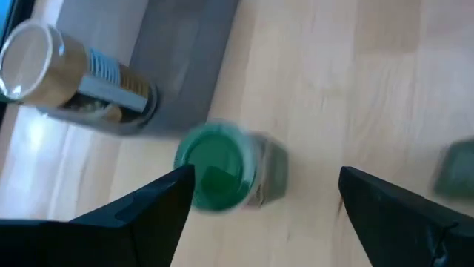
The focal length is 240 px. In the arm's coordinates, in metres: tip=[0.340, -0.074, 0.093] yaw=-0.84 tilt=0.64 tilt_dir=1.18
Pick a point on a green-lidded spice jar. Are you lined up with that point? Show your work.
Green-lidded spice jar: at (221, 174)
Going straight down, the gripper lands at: (262, 178)
Gap right in the image ≈ -0.019 m
Gap up in the image ≈ 0.002 m
Image right, in the arm's axes = (cos(yaw), sin(yaw)) = (cos(-0.84), sin(-0.84)) = (0.667, -0.745)
Image up, in the arm's axes = (-sin(yaw), cos(yaw)) = (0.745, 0.667)
Move = gap right * image right + gap up * image up = -0.019 * (0.667, -0.745) + 0.002 * (0.745, 0.667) = (-0.011, 0.015) m
Target = tip + move = (0.340, -0.074) + (-0.011, 0.015) = (0.329, -0.059) m
Distance to move = sqrt((-0.011)^2 + 0.015^2) = 0.019 m
Lined up (within 0.02 m)? 0.019 < 0.02, so yes
